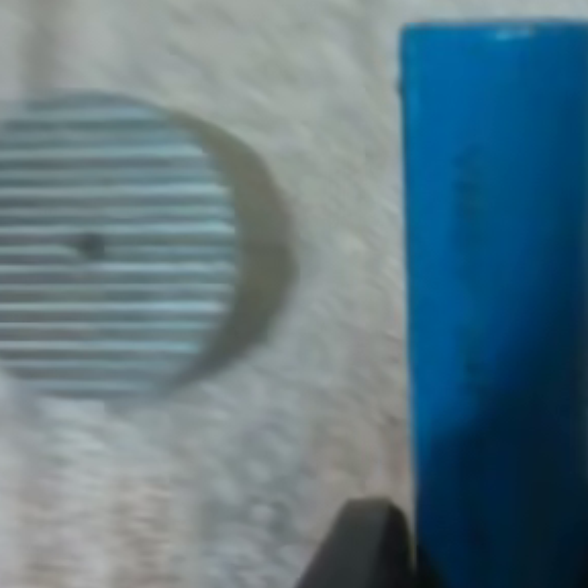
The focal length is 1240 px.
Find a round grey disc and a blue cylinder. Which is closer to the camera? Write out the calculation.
Round grey disc: at (92, 266), depth ≈ 19.7 cm
Blue cylinder: at (501, 94), depth ≈ 8.6 cm
Comparison: 8.6 < 19.7
Answer: blue cylinder
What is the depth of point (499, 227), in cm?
8.8
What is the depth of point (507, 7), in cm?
21.5
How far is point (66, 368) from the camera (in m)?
0.20
